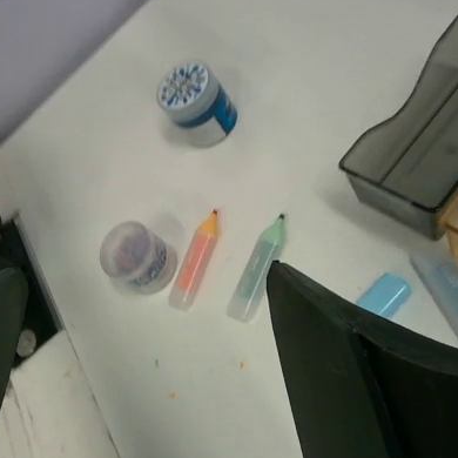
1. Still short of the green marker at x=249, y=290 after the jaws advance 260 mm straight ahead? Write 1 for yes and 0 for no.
0
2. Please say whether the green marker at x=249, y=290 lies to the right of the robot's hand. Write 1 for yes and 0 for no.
1
